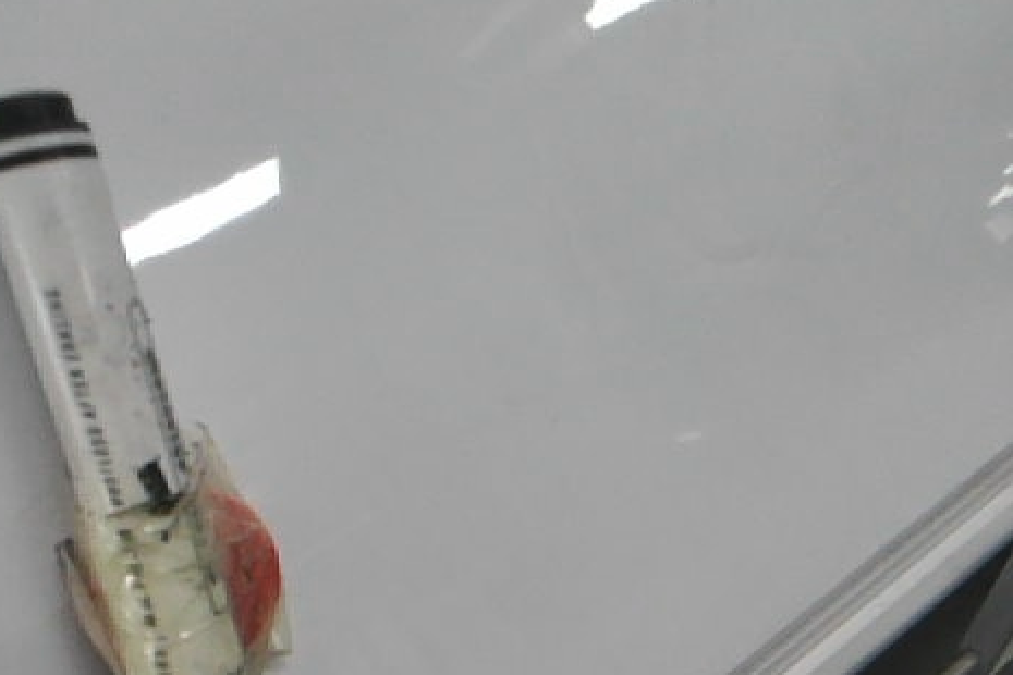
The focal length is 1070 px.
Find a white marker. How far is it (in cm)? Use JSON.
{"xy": [149, 591], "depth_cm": 15.0}
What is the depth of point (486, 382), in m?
0.195
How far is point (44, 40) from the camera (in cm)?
15.4
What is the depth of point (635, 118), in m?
0.204
